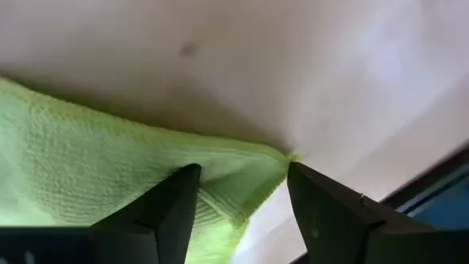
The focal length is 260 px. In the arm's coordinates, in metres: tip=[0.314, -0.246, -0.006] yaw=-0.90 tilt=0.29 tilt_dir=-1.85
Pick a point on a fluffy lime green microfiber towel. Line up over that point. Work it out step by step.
Fluffy lime green microfiber towel: pixel (62, 161)
Going straight down, the gripper lands at: (241, 173)
Error right in the image ≈ -0.068 m
Error up in the image ≈ 0.016 m
Image right, in the arm's axes = (cos(yaw), sin(yaw)) = (cos(-0.90), sin(-0.90)) = (0.622, -0.783)
Image up, in the arm's axes = (-sin(yaw), cos(yaw)) = (0.783, 0.622)
Move = error right × image right + error up × image up = -0.068 × (0.622, -0.783) + 0.016 × (0.783, 0.622) = (-0.030, 0.063) m
New position = tip + move = (0.314, -0.246) + (-0.030, 0.063) = (0.284, -0.183) m
Length of the move = √((-0.030)² + 0.063²) = 0.070 m
Already lined up (within 0.02 m)? 0.070 ≥ 0.02, so no
